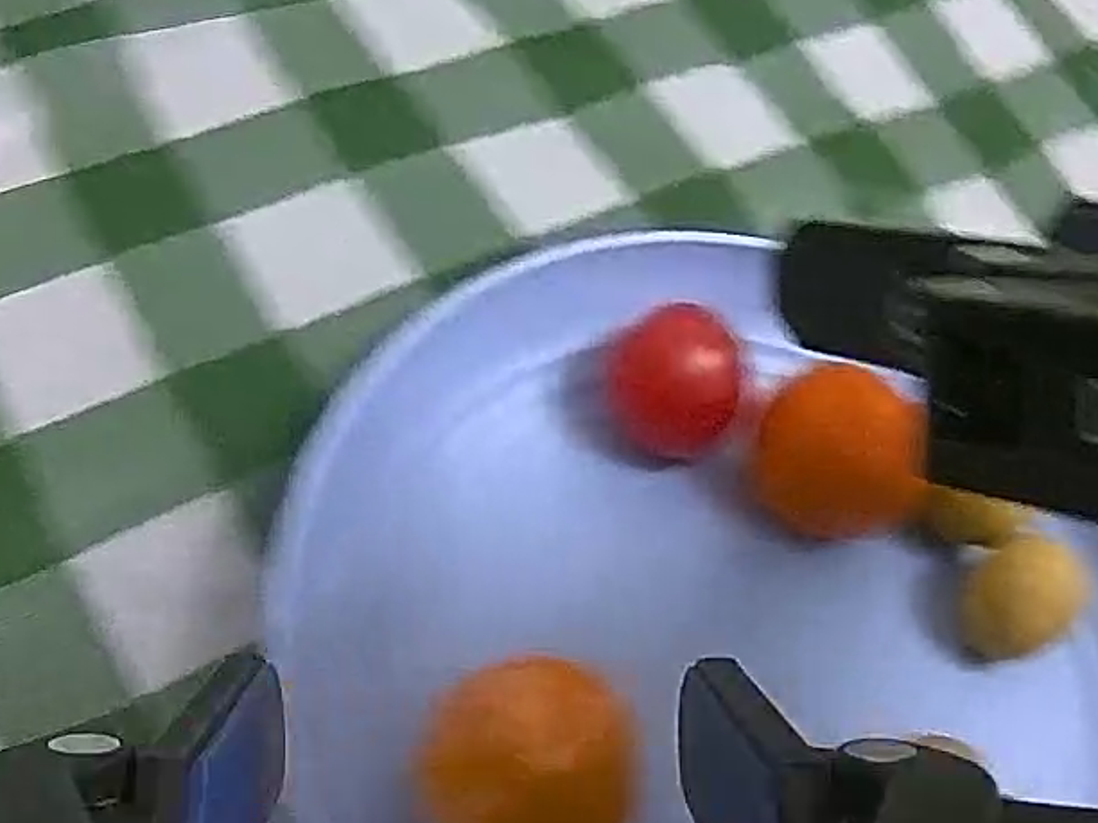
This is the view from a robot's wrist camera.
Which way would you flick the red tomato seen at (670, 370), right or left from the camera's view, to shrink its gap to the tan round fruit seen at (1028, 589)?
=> Right.
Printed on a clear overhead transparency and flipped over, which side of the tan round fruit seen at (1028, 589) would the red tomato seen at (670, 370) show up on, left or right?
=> Right.
